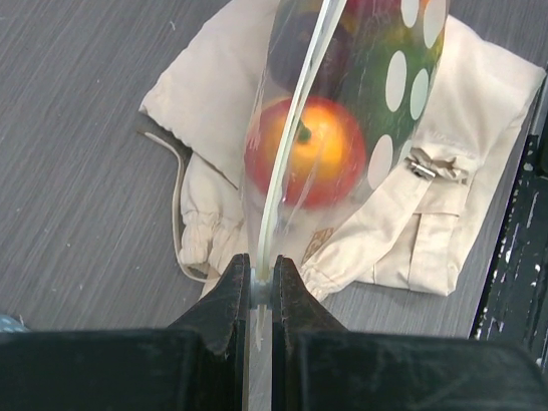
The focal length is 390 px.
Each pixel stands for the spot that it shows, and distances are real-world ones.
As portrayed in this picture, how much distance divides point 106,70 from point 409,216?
0.341 meters

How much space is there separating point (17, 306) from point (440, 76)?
1.490ft

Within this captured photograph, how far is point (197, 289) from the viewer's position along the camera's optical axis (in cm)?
35.7

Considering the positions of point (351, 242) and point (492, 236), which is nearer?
point (351, 242)

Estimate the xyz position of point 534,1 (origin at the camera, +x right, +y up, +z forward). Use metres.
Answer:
(0.297, 0.233, 0.462)

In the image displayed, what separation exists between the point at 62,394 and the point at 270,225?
0.367ft

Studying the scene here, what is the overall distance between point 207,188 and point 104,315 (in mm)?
149

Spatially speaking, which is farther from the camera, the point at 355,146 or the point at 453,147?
the point at 453,147

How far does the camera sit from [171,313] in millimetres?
350

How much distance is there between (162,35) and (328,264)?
1.007 ft

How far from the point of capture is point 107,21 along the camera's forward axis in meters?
0.435

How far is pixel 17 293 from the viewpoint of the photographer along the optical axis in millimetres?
350

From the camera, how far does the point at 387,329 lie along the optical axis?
35.3 cm

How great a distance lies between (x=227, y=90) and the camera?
0.374 m

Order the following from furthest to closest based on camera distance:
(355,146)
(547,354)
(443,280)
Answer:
(547,354), (443,280), (355,146)

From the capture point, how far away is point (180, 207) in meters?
0.377

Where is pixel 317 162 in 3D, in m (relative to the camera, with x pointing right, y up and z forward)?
(0.018, 0.018, 0.168)

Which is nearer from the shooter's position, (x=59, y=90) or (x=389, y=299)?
(x=389, y=299)

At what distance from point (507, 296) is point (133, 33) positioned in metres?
0.465

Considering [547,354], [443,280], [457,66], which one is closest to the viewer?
[443,280]

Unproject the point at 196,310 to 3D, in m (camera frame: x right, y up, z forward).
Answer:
(-0.018, -0.025, 0.091)

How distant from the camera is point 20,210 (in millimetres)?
372

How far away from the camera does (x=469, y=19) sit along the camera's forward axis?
45.2 centimetres
